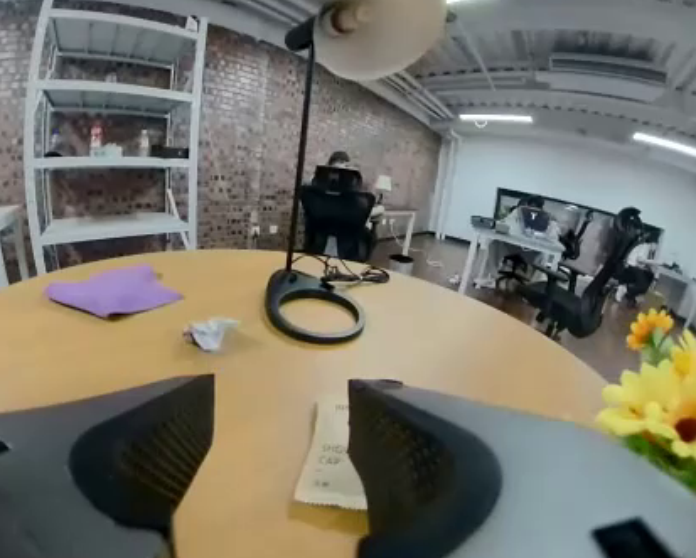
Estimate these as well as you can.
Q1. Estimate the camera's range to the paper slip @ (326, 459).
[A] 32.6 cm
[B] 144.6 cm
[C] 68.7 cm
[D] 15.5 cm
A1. D

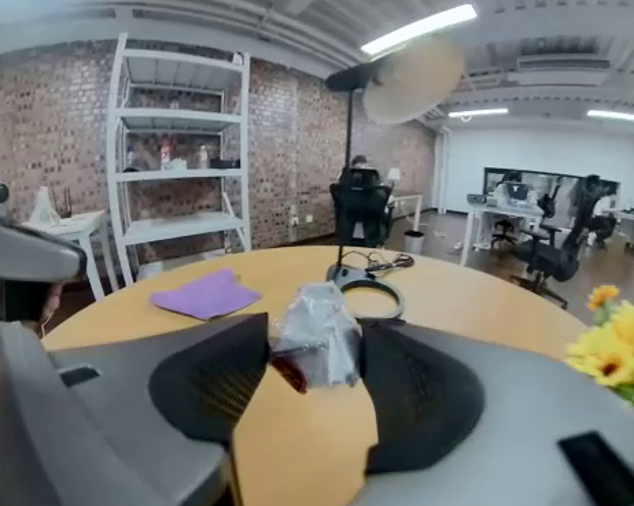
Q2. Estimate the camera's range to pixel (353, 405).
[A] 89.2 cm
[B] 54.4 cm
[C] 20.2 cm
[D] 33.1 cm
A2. C

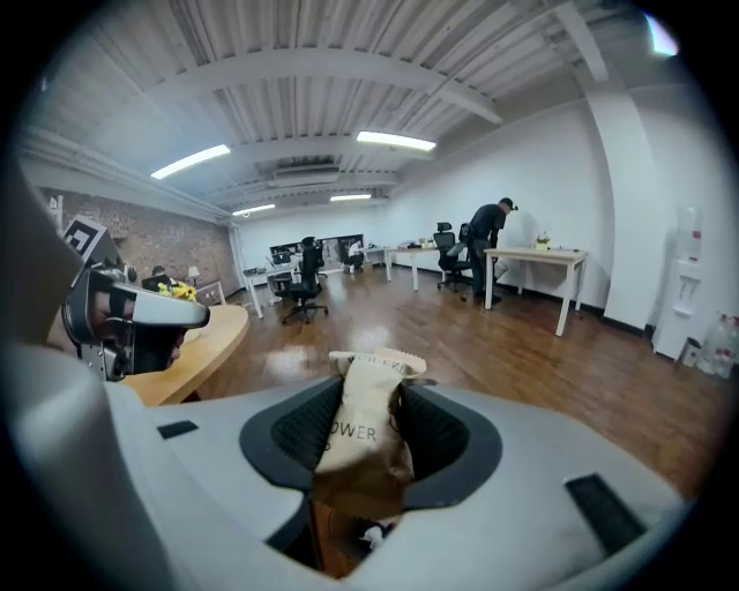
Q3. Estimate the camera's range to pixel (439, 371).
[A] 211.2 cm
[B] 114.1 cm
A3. B

